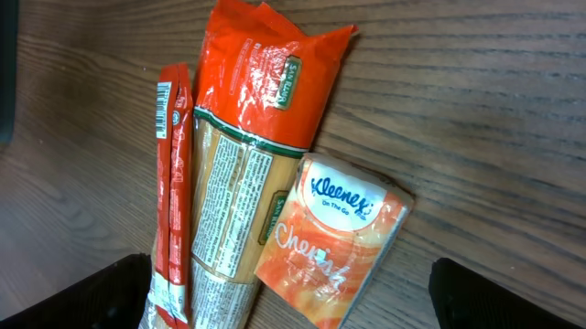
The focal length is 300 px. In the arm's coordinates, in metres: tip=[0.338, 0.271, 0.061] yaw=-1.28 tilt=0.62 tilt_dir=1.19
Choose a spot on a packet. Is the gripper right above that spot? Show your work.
Packet: pixel (346, 208)
Going straight down, the gripper lands at: (335, 238)
Offset right in the image ~ 0.004 m
Offset up in the image ~ 0.013 m
Image right, in the arm's axes = (cos(yaw), sin(yaw)) = (cos(-1.28), sin(-1.28)) = (0.287, -0.958)
Image up, in the arm's axes = (-sin(yaw), cos(yaw)) = (0.958, 0.287)
Move = offset right * image right + offset up * image up = 0.004 * (0.287, -0.958) + 0.013 * (0.958, 0.287) = (0.014, 0.000) m
Goal = tip + move = (0.338, 0.271) + (0.014, 0.000) = (0.352, 0.271) m
Distance to move = sqrt(0.014**2 + 0.000**2) = 0.014 m
Lined up (within 0.02 m)? 0.014 < 0.02, so yes
